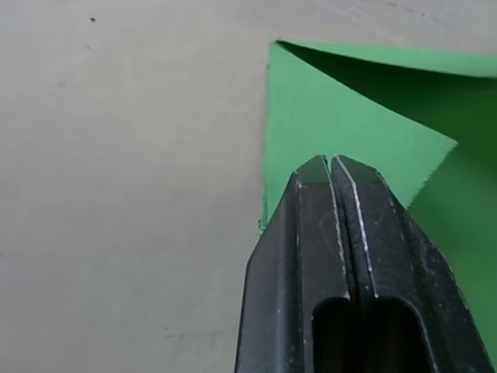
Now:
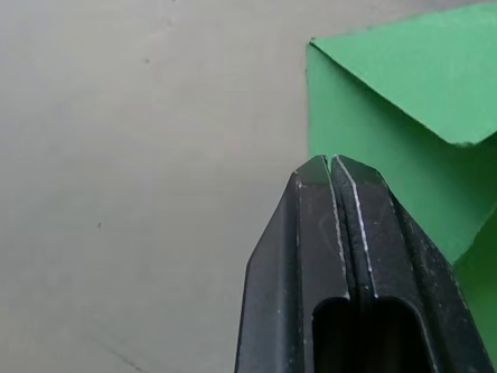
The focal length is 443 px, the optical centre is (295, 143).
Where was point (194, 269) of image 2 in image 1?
[88, 292]
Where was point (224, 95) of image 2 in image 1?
[137, 113]
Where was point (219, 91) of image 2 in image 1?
[133, 109]
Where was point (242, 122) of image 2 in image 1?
[153, 141]
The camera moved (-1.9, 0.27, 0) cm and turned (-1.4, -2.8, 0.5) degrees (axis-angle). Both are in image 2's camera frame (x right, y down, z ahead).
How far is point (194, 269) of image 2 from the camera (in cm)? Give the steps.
In image 1: (88, 292)
Lens distortion: small
Without the rotation = (88, 292) rotated by (1.4, 2.8, -0.5) degrees = (117, 279)
Parallax in x = 117 - 194 = -77 px
Pixels from centre = 117 - 295 = -178 px
Depth = (focal length · move right - pixels from centre · move ahead) / parallax = (443 · (-1.9) - (-178) · 0) / (-77) = (-841.7 - 0) / (-77) = -841.7 / (-77) = 10.9 cm
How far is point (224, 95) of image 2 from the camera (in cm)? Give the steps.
In image 1: (137, 113)
Lens distortion: small
Without the rotation = (137, 113) rotated by (1.4, 2.8, -0.5) degrees = (160, 104)
Parallax in x = 160 - 224 = -64 px
Pixels from centre = 160 - 295 = -135 px
Depth = (focal length · move right - pixels from centre · move ahead) / parallax = (443 · (-1.9) - (-135) · 0) / (-64) = (-841.7 - 0) / (-64) = -841.7 / (-64) = 13.2 cm
